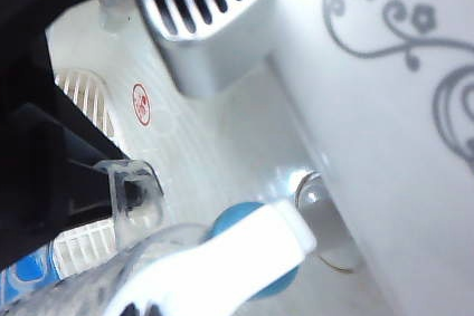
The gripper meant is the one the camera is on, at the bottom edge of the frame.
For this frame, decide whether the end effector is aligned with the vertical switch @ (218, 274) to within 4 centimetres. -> Yep
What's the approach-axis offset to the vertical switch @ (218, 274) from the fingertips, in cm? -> 1.1 centimetres
